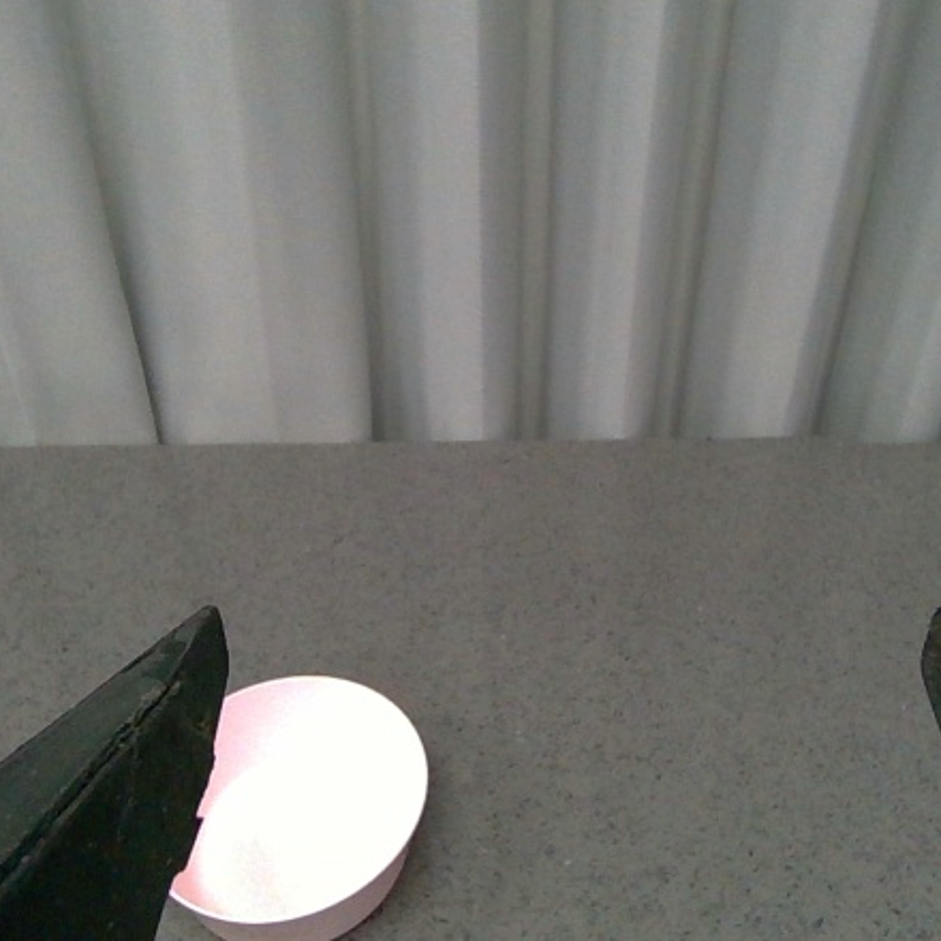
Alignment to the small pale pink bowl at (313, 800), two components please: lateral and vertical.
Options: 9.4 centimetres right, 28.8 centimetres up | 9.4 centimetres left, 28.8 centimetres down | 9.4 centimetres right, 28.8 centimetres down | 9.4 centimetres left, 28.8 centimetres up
9.4 centimetres left, 28.8 centimetres down
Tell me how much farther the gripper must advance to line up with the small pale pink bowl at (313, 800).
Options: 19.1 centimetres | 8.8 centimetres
19.1 centimetres
